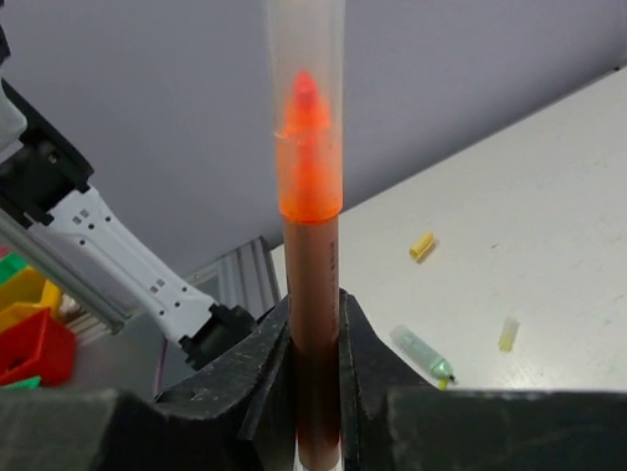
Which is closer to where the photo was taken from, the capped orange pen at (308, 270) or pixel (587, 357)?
The capped orange pen at (308, 270), I think.
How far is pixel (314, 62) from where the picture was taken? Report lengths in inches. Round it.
It's roughly 3 inches from the lens.
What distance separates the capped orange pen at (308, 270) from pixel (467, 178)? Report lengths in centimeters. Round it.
About 71 centimeters, straight-line.
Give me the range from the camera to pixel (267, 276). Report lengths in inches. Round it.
The depth is 32 inches.
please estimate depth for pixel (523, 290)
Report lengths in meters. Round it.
I'd estimate 0.58 meters.
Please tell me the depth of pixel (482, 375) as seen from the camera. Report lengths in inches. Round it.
The depth is 21 inches.
